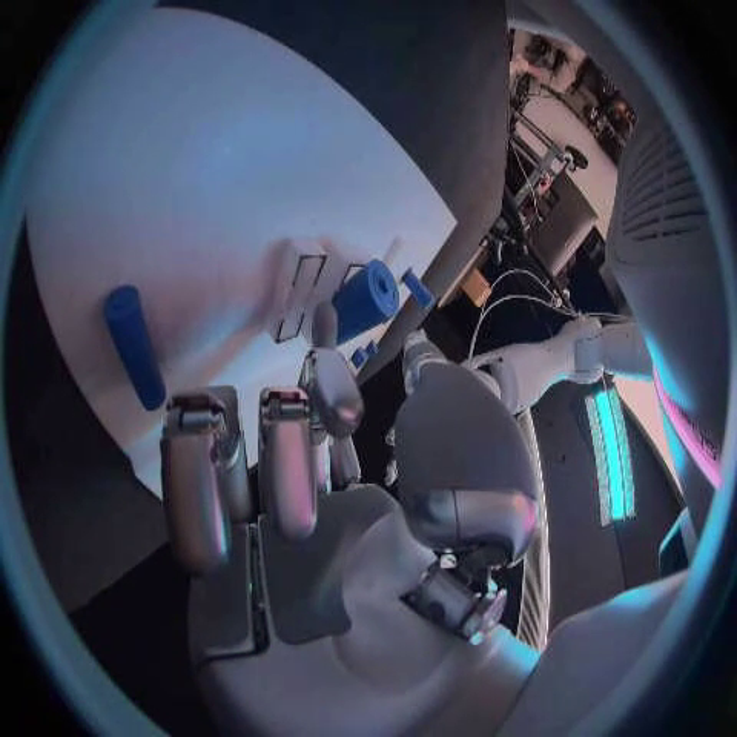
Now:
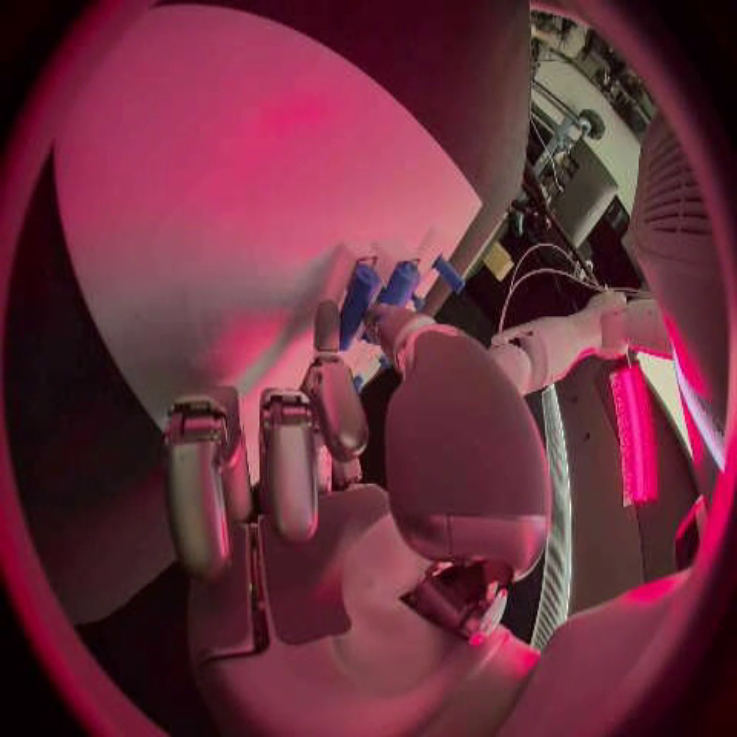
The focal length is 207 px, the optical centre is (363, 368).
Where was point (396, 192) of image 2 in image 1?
[352, 191]
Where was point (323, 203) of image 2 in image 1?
[263, 192]
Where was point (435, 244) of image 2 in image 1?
[402, 257]
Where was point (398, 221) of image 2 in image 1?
[356, 224]
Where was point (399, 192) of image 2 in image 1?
[356, 192]
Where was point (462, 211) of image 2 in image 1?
[437, 229]
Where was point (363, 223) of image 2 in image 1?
[312, 220]
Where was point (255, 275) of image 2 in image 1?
[189, 263]
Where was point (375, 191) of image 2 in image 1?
[325, 186]
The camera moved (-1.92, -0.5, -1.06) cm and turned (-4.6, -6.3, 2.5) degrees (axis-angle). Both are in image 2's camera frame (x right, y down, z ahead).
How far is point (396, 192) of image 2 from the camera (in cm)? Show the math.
Match in image 1: (352, 191)
Lens distortion: too large to triangulate
Depth ~ 10.7 cm
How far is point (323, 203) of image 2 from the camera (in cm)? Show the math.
Match in image 1: (263, 192)
Lens distortion: too large to triangulate
Depth ~ 7.8 cm
